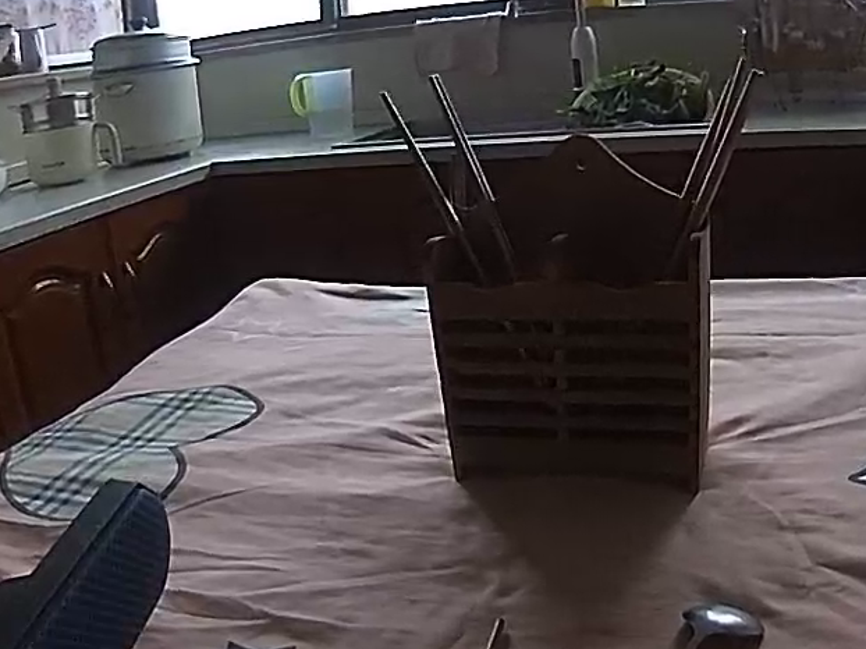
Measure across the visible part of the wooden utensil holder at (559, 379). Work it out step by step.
Physical size ≈ 14.5 cm
Edges: (443, 395), (708, 362)
Size in the image = √((708 - 443)² + (395 - 362)²) = 267 px
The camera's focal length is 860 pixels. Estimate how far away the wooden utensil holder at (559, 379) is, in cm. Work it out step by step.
Depth = focal length × physical size / size in the image = 860 × 14.5 / 267 = 46.7 cm
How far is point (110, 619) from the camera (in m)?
0.09
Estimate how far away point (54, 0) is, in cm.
210.9
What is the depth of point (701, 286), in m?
0.42
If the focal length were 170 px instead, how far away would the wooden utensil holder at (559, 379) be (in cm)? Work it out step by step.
Depth = focal length × physical size / size in the image = 170 × 14.5 / 267 = 9.2 cm
